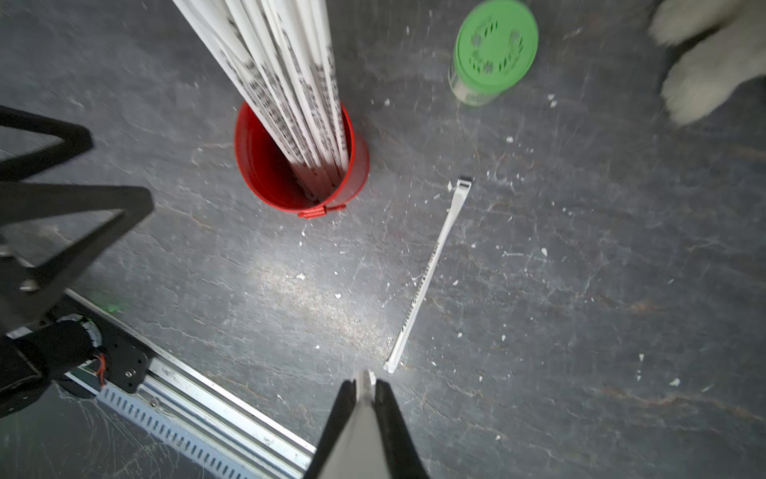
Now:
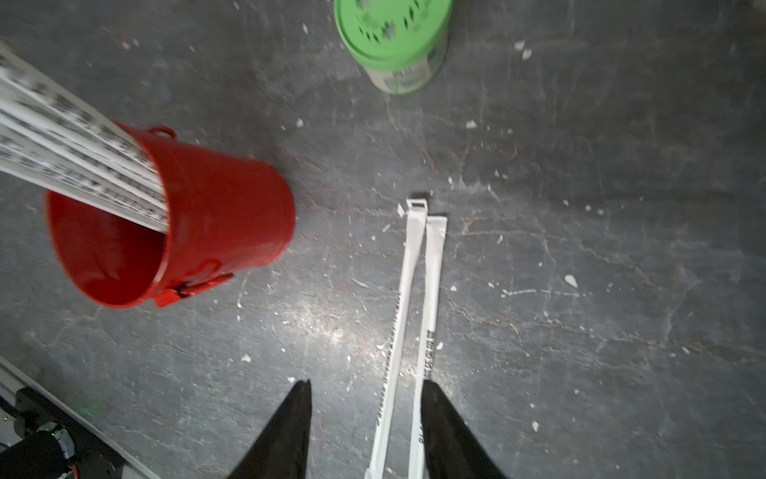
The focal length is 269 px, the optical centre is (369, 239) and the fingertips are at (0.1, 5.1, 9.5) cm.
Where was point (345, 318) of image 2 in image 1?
[392, 255]
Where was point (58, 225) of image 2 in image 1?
[242, 137]
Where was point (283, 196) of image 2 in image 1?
[367, 156]
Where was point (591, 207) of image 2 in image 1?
[566, 209]
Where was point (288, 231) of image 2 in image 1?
[362, 183]
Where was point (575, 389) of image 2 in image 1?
[531, 317]
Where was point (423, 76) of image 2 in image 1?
[489, 99]
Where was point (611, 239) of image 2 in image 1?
[571, 230]
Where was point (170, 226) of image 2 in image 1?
[349, 167]
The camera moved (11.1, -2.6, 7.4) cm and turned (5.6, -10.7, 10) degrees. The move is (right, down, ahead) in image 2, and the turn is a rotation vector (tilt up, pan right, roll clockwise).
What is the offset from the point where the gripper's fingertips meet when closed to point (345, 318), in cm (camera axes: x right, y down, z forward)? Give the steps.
Same point in image 1: (392, 255)
Lens distortion: small
Without the rotation = (392, 255) rotated by (-5.6, 10.7, -10) degrees = (449, 274)
Shift in x = 449 - 345 = 104 px
Pixels from centre = 449 - 369 = 80 px
Depth = (focal length * move right - pixels from centre * move ahead) / shift = (269 * 11.1 - 80 * 7.4) / 104 = (2985.9 - 592) / 104 = 2393.9 / 104 = 23.0 cm
Right of the camera ~ -2.0 cm
Down from the camera ~ 6.3 cm
Offset = (right, down, depth) - fingertips = (-2.0, 6.3, 23.0) - (0.1, 5.1, 9.5) = (-2.1, 1.2, 13.5) cm
Between the fingers? no
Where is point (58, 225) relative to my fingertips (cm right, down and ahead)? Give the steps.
Same point in image 1: (242, 137)
Lens distortion: small
Without the rotation = (242, 137) rotated by (-5.6, 10.7, -10) degrees = (290, 189)
Shift in x = 290 - 58 = 232 px
Pixels from centre = 290 - 369 = -79 px
Depth = (focal length * move right - pixels from centre * move ahead) / shift = (269 * 11.1 - (-79) * 7.4) / 232 = (2985.9 - (-584.6)) / 232 = 3570.5 / 232 = 15.4 cm
Right of the camera = (x - centre x) * depth / focal length = (58 - 369) * 15.4 / 269 = -17.8 cm
Down from the camera = (y - centre y) * depth / focal length = (225 - 239) * 15.4 / 269 = -0.8 cm
Offset = (right, down, depth) - fingertips = (-17.8, -0.8, 15.4) - (0.1, 5.1, 9.5) = (-17.9, -5.9, 5.9) cm
Between the fingers? no
